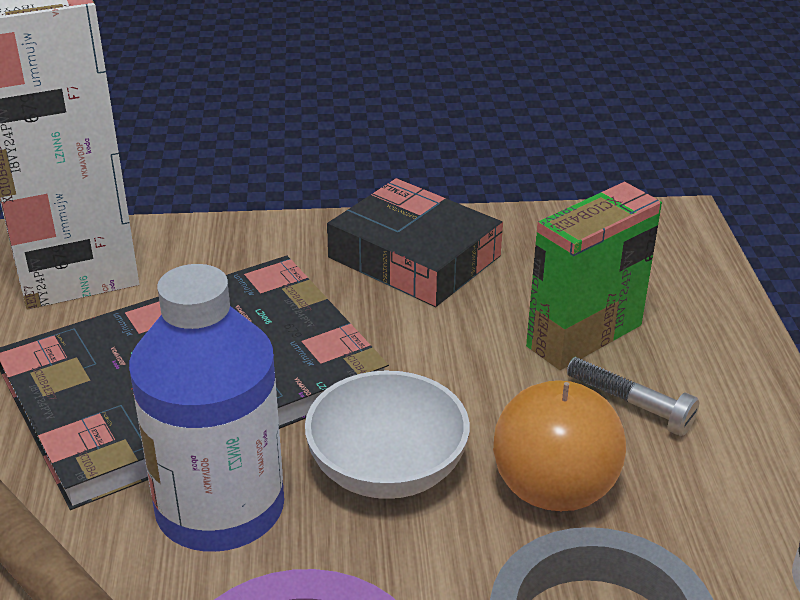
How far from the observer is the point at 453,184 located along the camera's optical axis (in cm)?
247.1

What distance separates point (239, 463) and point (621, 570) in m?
0.182

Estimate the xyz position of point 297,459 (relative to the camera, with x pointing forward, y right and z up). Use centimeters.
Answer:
(60.1, -5.4, -8.3)

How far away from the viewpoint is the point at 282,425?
62.1 cm

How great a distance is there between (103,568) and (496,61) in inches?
101.08

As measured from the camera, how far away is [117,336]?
2.158ft

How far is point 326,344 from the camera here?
0.653 metres

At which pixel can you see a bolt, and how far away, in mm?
[639, 395], 621 mm

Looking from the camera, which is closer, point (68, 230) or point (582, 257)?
point (582, 257)

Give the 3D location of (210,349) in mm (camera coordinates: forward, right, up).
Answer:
(496, -82, -21)

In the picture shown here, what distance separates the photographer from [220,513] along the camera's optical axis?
536mm

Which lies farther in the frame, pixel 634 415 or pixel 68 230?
pixel 68 230

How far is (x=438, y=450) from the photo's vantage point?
0.597m

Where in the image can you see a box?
(591, 273)

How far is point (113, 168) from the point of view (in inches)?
26.46

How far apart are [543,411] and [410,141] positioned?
211.8 cm

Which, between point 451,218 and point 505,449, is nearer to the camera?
point 505,449

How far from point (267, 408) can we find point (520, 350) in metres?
0.202

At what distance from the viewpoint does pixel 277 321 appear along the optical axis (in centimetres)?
67.0
